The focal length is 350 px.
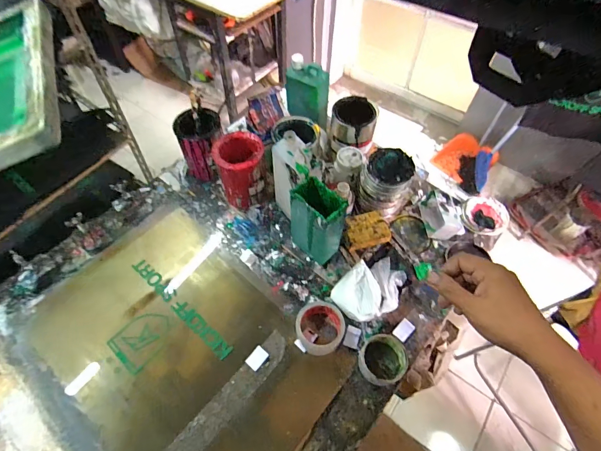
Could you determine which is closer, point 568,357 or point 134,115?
point 568,357

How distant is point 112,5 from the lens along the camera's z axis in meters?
2.070

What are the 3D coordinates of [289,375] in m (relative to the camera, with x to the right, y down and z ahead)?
(-0.020, 0.283, 0.649)

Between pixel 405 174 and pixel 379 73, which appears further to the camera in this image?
pixel 379 73

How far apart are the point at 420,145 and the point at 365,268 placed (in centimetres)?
158.9

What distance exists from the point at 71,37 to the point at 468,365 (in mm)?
1876

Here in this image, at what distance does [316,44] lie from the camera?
220.0cm

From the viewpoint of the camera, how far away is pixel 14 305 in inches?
28.43

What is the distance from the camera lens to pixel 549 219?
170.0cm

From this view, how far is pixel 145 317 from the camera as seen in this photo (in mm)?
710

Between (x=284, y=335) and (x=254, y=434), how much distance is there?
17.7 centimetres

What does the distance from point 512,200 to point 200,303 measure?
5.952 feet

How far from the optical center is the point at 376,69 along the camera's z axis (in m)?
2.370

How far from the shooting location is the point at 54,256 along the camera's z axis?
0.769 m

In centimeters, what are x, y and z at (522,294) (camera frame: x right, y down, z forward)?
(24.3, 7.5, 37.8)

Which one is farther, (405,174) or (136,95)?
(136,95)

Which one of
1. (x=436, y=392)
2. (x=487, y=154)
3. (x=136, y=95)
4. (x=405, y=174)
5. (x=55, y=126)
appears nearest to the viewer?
(x=55, y=126)

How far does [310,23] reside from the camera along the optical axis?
2103 millimetres

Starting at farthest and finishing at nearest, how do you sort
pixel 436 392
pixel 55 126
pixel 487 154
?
pixel 487 154 > pixel 436 392 > pixel 55 126

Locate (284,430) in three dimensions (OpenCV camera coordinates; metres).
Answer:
(-0.027, 0.358, 0.605)

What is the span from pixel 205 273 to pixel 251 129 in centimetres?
35.0

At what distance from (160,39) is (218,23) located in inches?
20.34

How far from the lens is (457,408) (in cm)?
138.1
